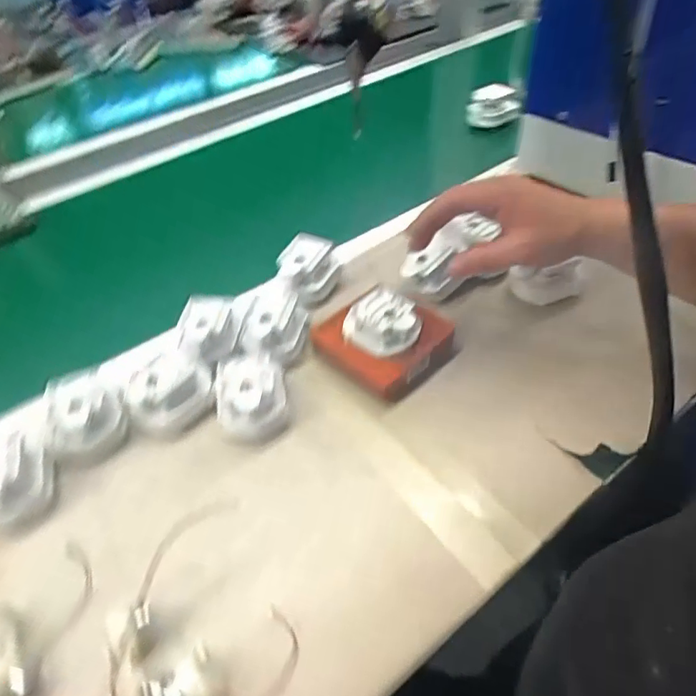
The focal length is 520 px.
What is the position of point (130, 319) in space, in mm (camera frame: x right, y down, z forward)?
(-417, -54, 1005)

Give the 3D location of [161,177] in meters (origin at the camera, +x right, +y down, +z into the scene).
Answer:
(-0.310, -0.283, 0.869)

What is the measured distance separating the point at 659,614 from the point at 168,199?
0.886m

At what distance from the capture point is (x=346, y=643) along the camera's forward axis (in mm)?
334

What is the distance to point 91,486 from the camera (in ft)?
1.403

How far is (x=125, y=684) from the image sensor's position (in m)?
0.301

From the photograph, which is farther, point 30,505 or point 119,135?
point 119,135

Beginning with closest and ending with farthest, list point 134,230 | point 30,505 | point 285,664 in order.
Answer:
point 285,664
point 30,505
point 134,230

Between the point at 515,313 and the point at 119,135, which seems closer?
the point at 515,313

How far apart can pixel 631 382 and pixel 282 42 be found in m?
1.065

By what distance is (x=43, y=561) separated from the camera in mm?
383

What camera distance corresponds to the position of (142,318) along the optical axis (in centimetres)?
101.6

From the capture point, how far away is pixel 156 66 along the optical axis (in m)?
1.209

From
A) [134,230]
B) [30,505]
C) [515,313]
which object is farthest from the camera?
[134,230]

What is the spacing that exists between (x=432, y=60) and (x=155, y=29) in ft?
2.289

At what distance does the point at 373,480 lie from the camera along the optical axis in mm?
416

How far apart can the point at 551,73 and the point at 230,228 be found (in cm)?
60.8

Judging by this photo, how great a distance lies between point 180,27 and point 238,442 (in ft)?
3.991

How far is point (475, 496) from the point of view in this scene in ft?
1.331

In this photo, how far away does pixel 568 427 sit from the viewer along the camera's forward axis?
0.434 metres

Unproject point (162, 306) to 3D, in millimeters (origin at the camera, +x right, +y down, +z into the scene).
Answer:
(-365, -82, 1030)

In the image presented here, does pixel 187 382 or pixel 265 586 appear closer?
pixel 265 586

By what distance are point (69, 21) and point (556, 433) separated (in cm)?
126.8
